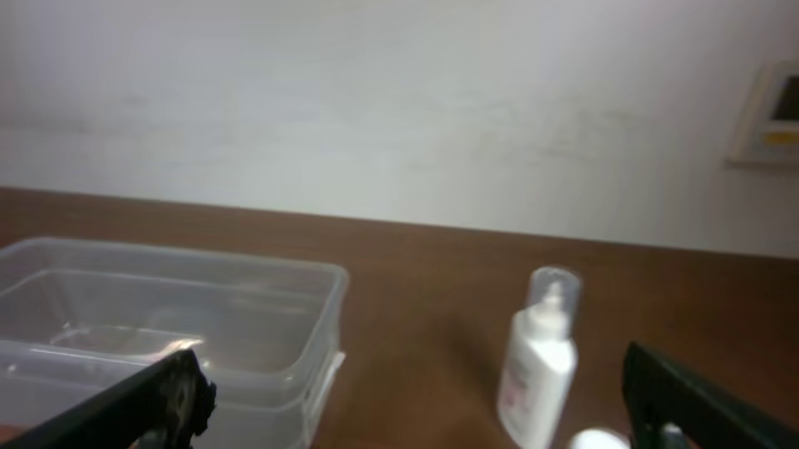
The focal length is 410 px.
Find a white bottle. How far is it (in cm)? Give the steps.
Pixel: (542, 353)
Opposite edges: (508, 352), (575, 365)
Apparent size = sqrt((575 - 508)^2 + (365 - 352)^2) = 68 px
Physical size: about 4.5 cm
Depth = focal length * physical size / apparent size = 410 * 4.5 / 68 = 27.1 cm
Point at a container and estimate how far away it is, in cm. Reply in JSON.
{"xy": [109, 304], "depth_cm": 41.6}
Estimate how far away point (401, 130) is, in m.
0.591
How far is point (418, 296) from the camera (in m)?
0.474
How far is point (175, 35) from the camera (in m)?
0.589
